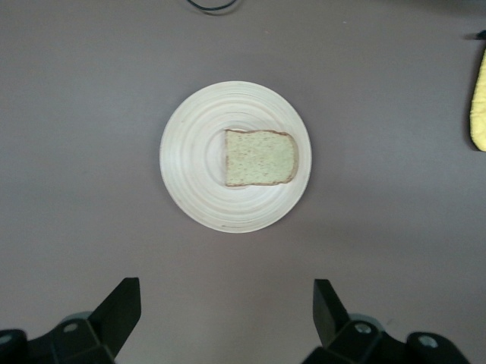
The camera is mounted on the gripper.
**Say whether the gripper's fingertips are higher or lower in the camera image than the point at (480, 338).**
higher

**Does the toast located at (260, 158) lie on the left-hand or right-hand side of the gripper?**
right

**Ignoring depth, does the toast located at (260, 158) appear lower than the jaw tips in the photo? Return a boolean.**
false

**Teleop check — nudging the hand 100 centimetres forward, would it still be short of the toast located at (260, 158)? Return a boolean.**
false

